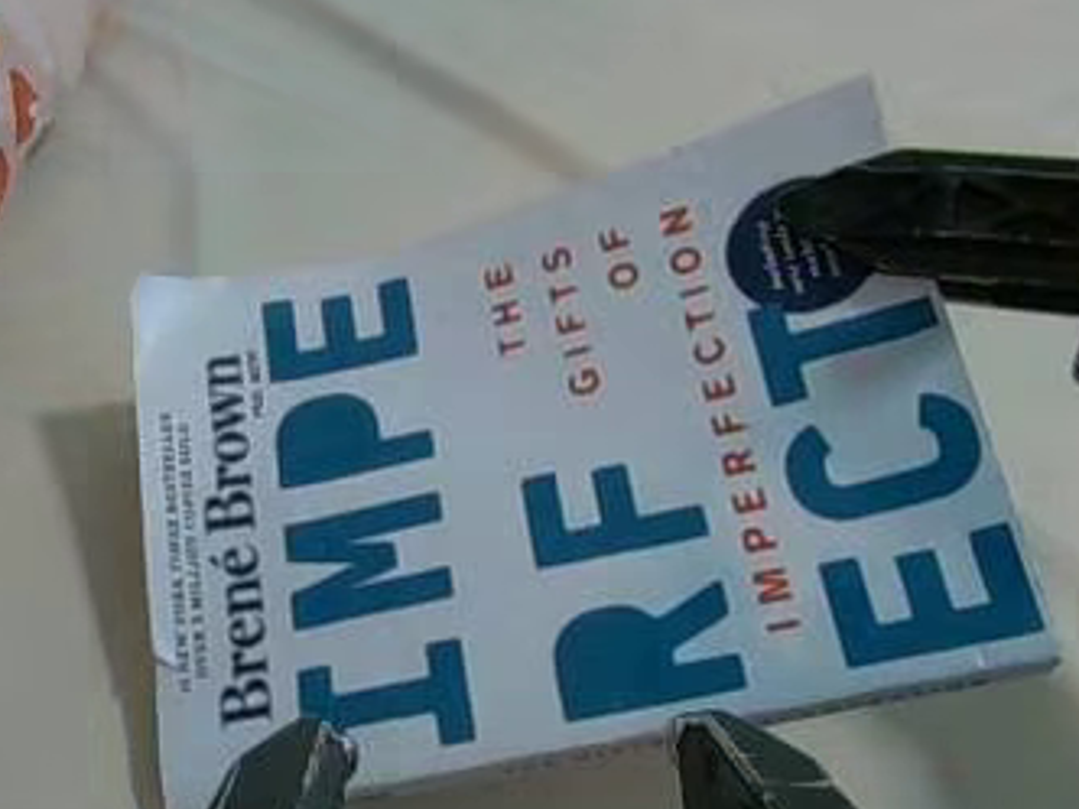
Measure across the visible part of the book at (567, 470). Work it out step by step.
True size: about 19.5 cm
Opposite edges: (146, 576), (963, 372)
Size in the image = sqrt((963 - 146)^2 + (576 - 372)^2) = 842 px
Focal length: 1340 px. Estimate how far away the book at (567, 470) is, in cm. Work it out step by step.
Depth = focal length * true size / size in the image = 1340 * 19.5 / 842 = 31.0 cm
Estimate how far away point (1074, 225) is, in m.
0.284
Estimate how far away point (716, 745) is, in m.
0.100
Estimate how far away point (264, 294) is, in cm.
35.9
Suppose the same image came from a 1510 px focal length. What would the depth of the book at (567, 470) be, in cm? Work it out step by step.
Depth = focal length * true size / size in the image = 1510 * 19.5 / 842 = 35.0 cm
